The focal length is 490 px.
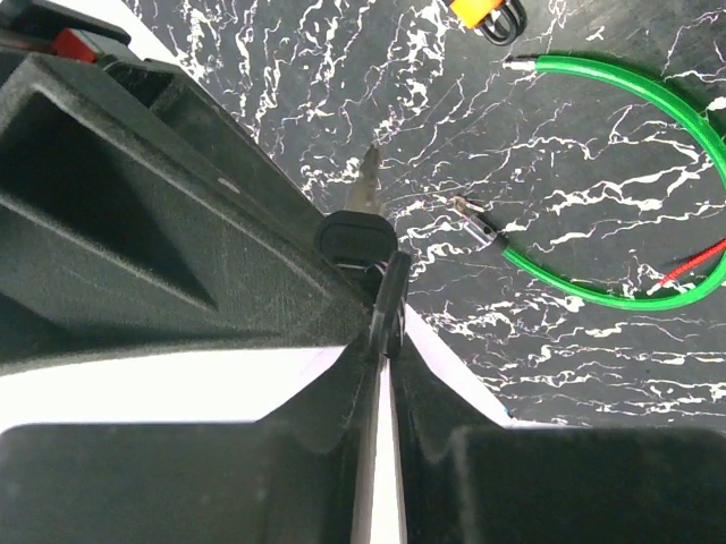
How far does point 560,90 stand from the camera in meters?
0.410

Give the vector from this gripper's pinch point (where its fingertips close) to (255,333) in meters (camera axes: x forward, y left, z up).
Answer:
(-0.029, 0.032, 0.004)

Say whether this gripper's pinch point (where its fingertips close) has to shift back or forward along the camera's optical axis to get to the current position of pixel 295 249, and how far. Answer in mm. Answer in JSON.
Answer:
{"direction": "back", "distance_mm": 39}

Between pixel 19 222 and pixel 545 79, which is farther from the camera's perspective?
pixel 545 79

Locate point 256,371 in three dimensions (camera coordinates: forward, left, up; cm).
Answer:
(80.0, 17.0, -16.0)

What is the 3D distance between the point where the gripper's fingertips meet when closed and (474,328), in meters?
0.676

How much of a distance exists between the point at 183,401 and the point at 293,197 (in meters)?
0.681

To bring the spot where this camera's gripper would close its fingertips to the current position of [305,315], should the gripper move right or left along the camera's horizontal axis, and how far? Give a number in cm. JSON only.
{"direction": "left", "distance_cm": 2.0}

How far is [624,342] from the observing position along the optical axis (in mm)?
581

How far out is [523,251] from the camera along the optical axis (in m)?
0.585

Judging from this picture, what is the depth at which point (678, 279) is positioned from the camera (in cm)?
46.1

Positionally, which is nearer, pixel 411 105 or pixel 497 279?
pixel 411 105

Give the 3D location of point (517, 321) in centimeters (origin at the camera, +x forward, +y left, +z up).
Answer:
(70.3, -22.6, -7.2)

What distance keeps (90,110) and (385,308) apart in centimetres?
7.1

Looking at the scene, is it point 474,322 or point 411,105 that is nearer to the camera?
point 411,105

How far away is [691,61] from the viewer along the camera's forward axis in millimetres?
329

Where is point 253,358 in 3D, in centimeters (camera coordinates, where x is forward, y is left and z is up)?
(80.2, 17.5, -14.1)

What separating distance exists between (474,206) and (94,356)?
51.8cm

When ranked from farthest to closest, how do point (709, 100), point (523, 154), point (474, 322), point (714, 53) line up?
1. point (474, 322)
2. point (523, 154)
3. point (709, 100)
4. point (714, 53)

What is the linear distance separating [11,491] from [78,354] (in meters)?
0.098

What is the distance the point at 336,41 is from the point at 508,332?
472mm

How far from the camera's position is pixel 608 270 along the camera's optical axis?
51.6 cm

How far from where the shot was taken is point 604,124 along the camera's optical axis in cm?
40.4

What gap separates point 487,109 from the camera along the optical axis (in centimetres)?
47.6

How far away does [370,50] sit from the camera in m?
0.523

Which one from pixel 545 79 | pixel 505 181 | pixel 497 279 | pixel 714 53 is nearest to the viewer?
pixel 714 53

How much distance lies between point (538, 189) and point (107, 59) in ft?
1.488
